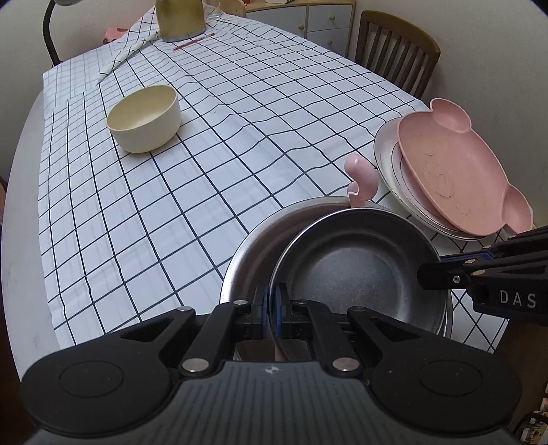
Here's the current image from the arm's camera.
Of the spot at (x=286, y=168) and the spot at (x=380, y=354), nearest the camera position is the spot at (x=380, y=354).
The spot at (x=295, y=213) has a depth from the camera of 18.2 centimetres.
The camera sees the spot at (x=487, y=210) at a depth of 23.9 centimetres.
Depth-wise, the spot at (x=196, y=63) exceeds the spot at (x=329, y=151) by 14.4 centimetres.
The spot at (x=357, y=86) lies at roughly 40.6 centimetres from the camera.
